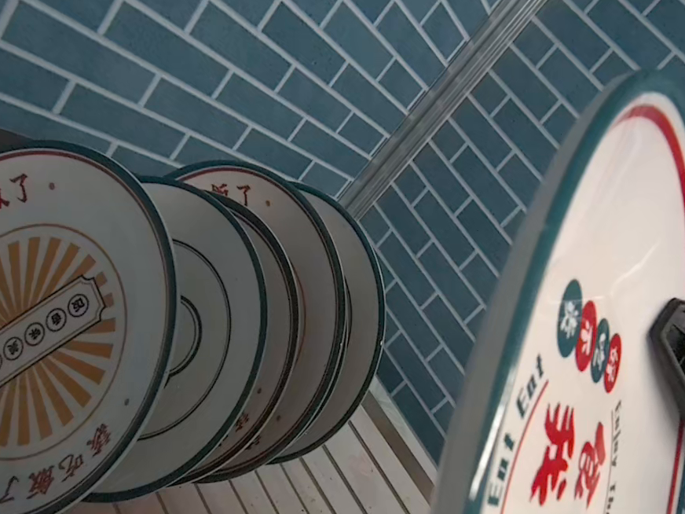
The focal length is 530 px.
(1) Find how much deeper the spot at (74, 132) is than the spot at (343, 308) in this image.
Solution: 236mm
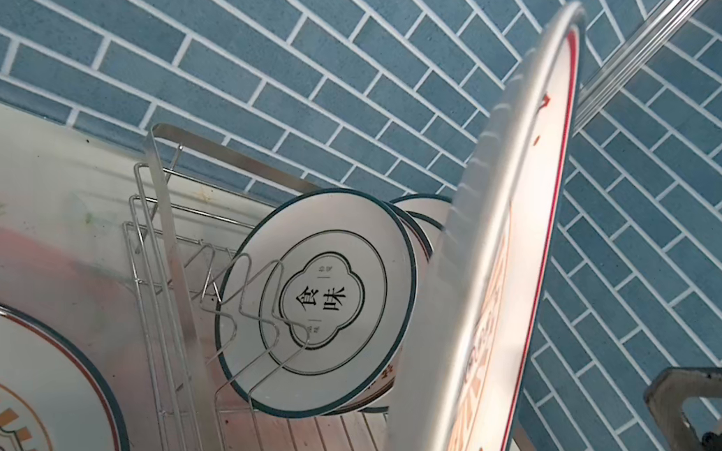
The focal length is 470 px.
(2) Find how much deeper the spot at (271, 31) is than the spot at (73, 33) in this image.
Solution: 70mm
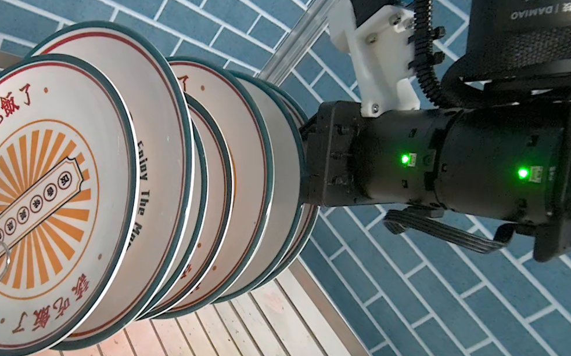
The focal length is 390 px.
(3) Find how much deeper the spot at (392, 348) is than the spot at (31, 206) in this image.
Solution: 472mm
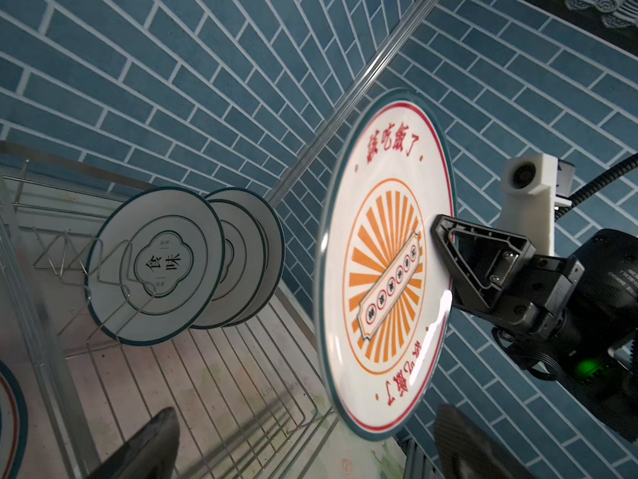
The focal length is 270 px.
(4) Find how much deeper the spot at (23, 353) is than the spot at (377, 271) in this image.
Solution: 86mm
